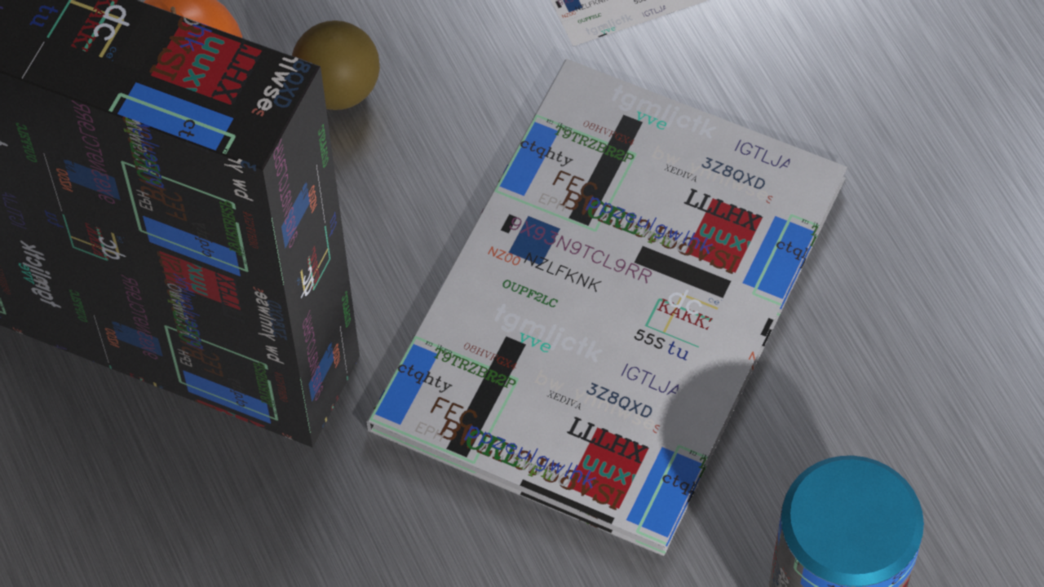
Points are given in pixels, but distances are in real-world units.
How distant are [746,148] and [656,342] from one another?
0.129 meters

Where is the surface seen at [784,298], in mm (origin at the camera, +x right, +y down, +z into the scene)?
(138, 3, 1481)

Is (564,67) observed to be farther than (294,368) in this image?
Yes

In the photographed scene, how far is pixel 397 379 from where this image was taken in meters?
1.461

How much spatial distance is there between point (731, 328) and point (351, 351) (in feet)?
0.652

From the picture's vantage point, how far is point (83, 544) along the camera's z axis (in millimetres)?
1432

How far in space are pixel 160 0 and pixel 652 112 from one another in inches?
10.77

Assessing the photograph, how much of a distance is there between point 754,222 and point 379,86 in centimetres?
22.5

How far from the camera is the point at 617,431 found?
1.445 m

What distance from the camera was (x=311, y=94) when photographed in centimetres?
123.7

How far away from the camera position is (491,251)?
4.909 ft

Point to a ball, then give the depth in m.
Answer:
(341, 61), 1.515 m

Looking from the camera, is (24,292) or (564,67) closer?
(24,292)

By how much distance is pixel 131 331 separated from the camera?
142.3 cm

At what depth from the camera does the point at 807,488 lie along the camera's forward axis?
4.292 feet

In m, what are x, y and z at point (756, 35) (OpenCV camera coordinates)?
(0.131, -0.144, 1.574)

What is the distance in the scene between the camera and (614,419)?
4.751ft

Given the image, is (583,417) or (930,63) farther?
(930,63)
